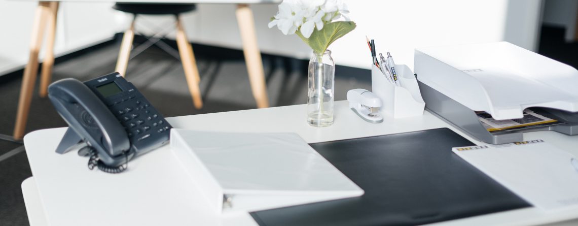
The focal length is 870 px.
Operator: How far from the point at [354, 148] is the white stapler at pixel [365, 105]?
Robot: approximately 0.6 ft
Operator: Please report the distance between the lens and the white pen holder at pixel [397, 94].
Robot: approximately 5.8 ft
Operator: Compared with the white stapler at pixel [365, 105], is the black office telephone at pixel [108, 120] closer to the camera? (Y/N)
Robot: Y
Operator: Camera distance of the clear glass bottle at pixel [321, 90]?
Robot: approximately 5.7 ft
